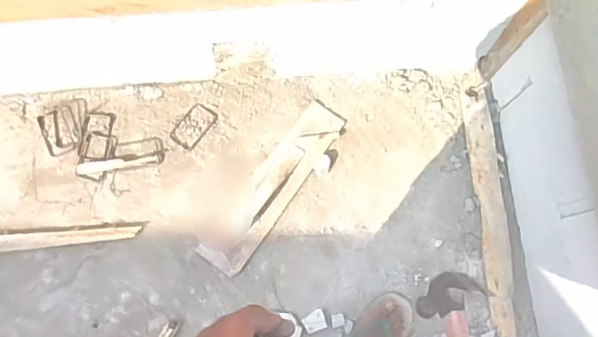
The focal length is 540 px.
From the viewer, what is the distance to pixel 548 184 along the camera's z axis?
4.149 ft

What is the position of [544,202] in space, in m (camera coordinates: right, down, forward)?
(0.576, 0.080, 1.270)

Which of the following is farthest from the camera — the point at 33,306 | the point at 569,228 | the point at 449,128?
the point at 449,128

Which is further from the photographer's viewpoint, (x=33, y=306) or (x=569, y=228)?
(x=33, y=306)

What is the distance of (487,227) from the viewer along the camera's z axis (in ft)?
4.479

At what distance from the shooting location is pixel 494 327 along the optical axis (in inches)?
51.43

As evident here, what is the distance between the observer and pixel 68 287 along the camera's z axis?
131.2cm

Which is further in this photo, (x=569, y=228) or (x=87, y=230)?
(x=87, y=230)

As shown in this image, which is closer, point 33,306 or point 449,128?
point 33,306

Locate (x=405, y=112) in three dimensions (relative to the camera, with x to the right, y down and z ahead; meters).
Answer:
(0.283, -0.149, 1.445)

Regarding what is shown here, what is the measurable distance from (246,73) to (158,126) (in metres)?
0.273

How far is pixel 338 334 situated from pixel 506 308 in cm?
41.6

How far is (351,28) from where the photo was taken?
4.697 ft

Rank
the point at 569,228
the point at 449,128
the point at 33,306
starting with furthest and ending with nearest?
the point at 449,128 > the point at 33,306 > the point at 569,228

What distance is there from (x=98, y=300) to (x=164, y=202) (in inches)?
11.13

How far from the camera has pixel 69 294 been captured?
1.309 metres

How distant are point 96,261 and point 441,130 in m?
0.941

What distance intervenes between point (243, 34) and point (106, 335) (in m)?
0.820

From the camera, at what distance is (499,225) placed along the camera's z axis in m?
1.373

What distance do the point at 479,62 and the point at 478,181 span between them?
0.319 m

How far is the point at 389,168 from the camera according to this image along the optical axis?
55.64 inches

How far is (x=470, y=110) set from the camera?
142.3cm

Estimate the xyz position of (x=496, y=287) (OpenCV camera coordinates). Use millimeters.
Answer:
(479, 288, 1315)
